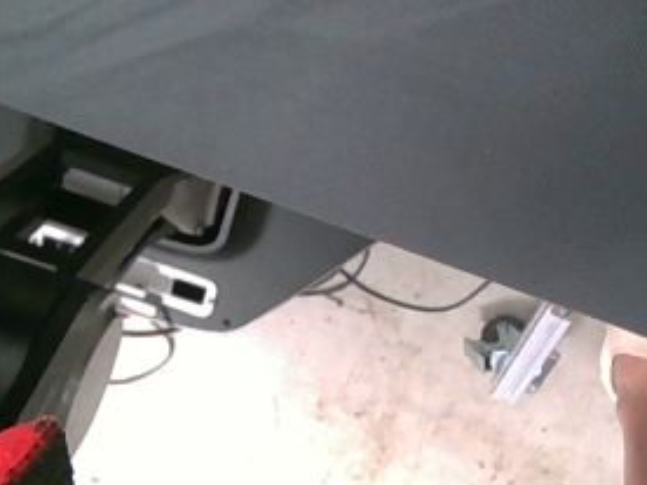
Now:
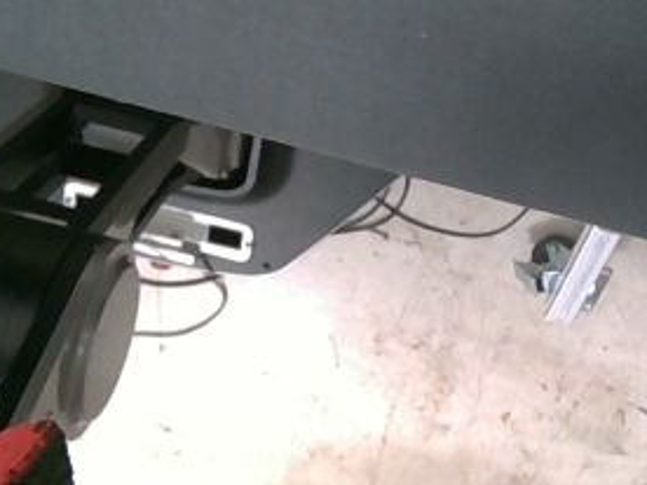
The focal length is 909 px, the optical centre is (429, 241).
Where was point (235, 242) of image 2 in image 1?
[198, 297]
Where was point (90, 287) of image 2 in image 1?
[81, 333]
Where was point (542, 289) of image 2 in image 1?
[490, 367]
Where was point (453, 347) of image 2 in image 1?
[395, 418]
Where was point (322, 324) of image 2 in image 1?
[266, 385]
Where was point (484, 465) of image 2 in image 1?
out of view
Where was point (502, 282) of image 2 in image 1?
[450, 357]
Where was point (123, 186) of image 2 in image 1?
[108, 236]
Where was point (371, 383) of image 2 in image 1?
[309, 447]
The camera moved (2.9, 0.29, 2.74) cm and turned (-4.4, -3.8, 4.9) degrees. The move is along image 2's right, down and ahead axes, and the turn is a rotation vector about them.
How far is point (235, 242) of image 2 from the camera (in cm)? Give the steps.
Same point in image 1: (198, 297)
Lens distortion: small
Corrected for the turn = (198, 297) rotated by (4.4, 3.8, -4.9) degrees = (264, 244)
Parallax in x = 264 - 235 = 29 px
Pixels from centre = 264 - 429 = -165 px
Depth = (focal length · move right - pixels from centre · move ahead) / parallax = (909 · 2.9 - (-165) · 2.74) / 29 = (2636.1 - (-452.1)) / 29 = 3088.2 / 29 = 106.5 cm
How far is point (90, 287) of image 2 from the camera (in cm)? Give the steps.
Same point in image 1: (81, 333)
Lens distortion: small
Corrected for the turn = (81, 333) rotated by (4.4, 3.8, -4.9) degrees = (156, 288)
Parallax in x = 156 - 90 = 66 px
Pixels from centre = 156 - 429 = -273 px
Depth = (focal length · move right - pixels from centre · move ahead) / parallax = (909 · 2.9 - (-273) · 2.74) / 66 = (2636.1 - (-748.02)) / 66 = 3384.12 / 66 = 51.3 cm
